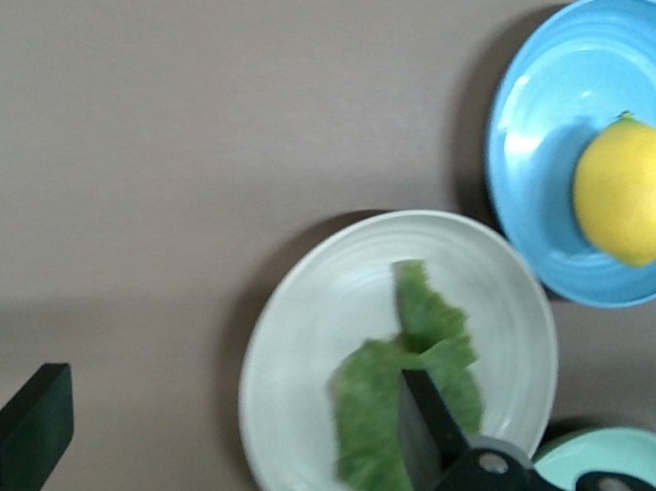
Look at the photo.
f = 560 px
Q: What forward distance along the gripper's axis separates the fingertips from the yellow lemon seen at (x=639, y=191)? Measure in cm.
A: 15.1 cm
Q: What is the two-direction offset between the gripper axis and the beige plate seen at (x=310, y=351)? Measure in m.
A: right by 0.033 m, down by 0.047 m
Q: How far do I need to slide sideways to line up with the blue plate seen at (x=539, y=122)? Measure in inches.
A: right by 7.1 in
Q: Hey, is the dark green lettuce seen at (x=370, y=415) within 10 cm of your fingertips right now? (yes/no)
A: no
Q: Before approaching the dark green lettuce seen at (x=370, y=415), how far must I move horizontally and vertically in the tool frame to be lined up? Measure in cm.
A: right by 6.8 cm, down by 8.5 cm
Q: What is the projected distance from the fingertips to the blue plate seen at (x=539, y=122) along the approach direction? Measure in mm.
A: 197 mm
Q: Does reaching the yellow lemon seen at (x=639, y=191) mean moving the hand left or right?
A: right
